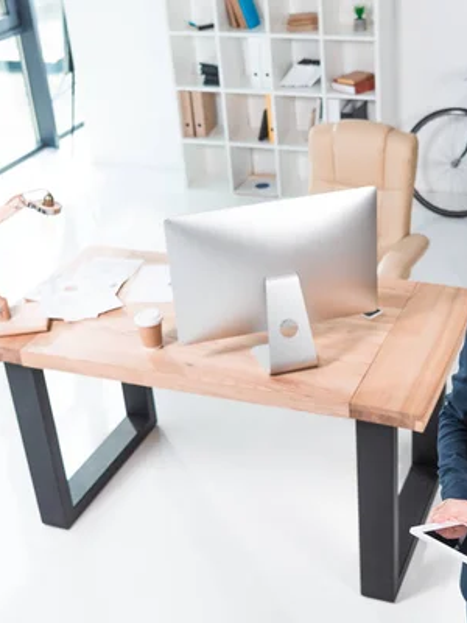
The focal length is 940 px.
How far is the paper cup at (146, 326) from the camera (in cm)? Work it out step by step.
Opposite edges: (148, 308), (148, 348)
True size ≈ 12.0 cm
Apparent size = 348 - 308 = 40 px
Depth = focal length * true size / apparent size = 940 * 12.0 / 40 = 282.0 cm
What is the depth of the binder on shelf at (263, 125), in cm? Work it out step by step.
Opposite edges: (266, 109), (260, 141)
True size ≈ 19.9 cm
Apparent size = sqrt((266 - 260)^2 + (141 - 109)^2) = 33 px
Depth = focal length * true size / apparent size = 940 * 19.9 / 33 = 566.8 cm
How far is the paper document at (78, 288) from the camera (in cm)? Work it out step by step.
Opposite edges: (37, 304), (142, 263)
True size ≈ 37.4 cm
Apparent size = sqrt((142 - 37)^2 + (304 - 263)^2) = 113 px
Depth = focal length * true size / apparent size = 940 * 37.4 / 113 = 311.1 cm
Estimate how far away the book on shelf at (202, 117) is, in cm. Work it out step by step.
Opposite edges: (201, 91), (205, 137)
True size ≈ 28.6 cm
Apparent size = sqrt((205 - 201)^2 + (137 - 91)^2) = 46 px
Depth = focal length * true size / apparent size = 940 * 28.6 / 46 = 584.4 cm
